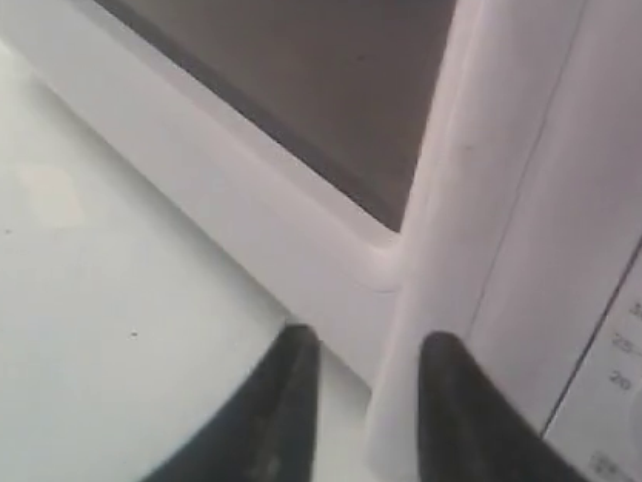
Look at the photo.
**Which sits further from the lens, the surface at (536, 247) or the surface at (237, 222)?
1) the surface at (237, 222)
2) the surface at (536, 247)**
1

**I'd like to know which is nearer the camera: the surface at (311, 131) or the surface at (165, 317).
1) the surface at (311, 131)
2) the surface at (165, 317)**
1

**How far away from the viewer does the surface at (140, 125) sit?
1) 108 in
2) 12 in
3) 25 in
4) 52 in**
2

**What's the range from the camera to the surface at (83, 448)?
1) 10 in
2) 7 in**
1

**How far back from the lens is the surface at (26, 261)?
1) 12 in
2) 22 in**
1

**Q: distance between the surface at (237, 222) and the surface at (311, 131)?
1) 1 in
2) 2 in**
2

